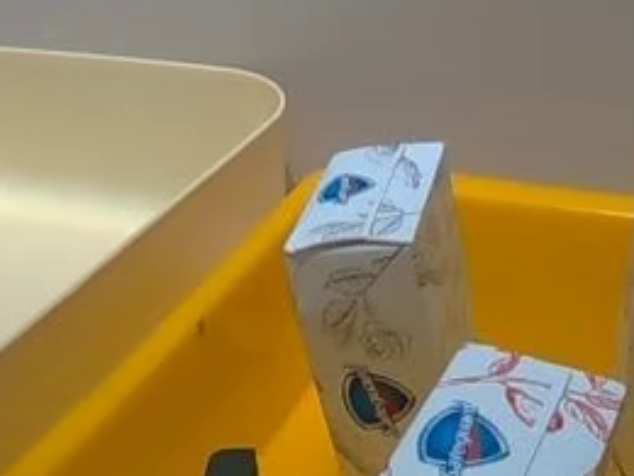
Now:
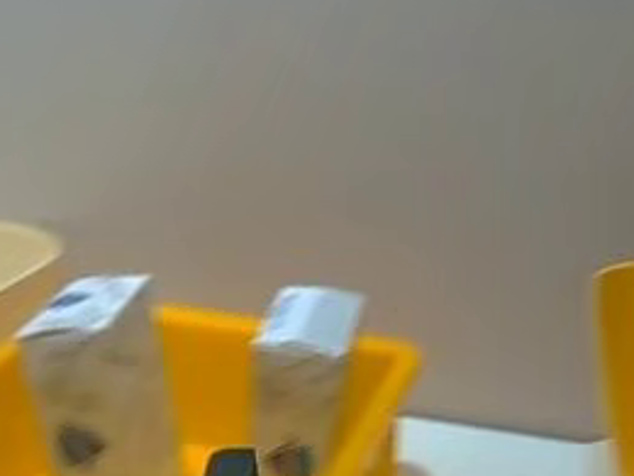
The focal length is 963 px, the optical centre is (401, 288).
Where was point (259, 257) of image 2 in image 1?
[549, 99]
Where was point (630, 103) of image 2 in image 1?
out of view
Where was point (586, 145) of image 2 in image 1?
out of view
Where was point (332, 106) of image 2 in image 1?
out of view
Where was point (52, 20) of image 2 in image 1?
out of view
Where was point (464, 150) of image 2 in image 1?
out of view
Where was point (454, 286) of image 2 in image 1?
out of view
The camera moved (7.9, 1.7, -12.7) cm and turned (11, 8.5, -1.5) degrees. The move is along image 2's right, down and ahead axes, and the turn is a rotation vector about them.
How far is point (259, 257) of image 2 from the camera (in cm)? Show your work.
In image 1: (549, 99)
Lens distortion: small
With the camera's turn undone = (549, 99) rotated by (-11, -8.5, 1.5) degrees = (406, 290)
Disparity in x = 406 − 259 = 147 px
Pixels from centre = 406 − 401 = 5 px
Depth = (focal length × move right − pixels from centre × move ahead) / disparity = (963 × 7.9 − 5 × (-12.7)) / 147 = (7607.7 − (-63.5)) / 147 = 7671.2 / 147 = 52.2 cm
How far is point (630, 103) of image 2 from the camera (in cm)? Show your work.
In image 1: out of view, so can't triangulate
Depth by eye ≈ 45.2 cm
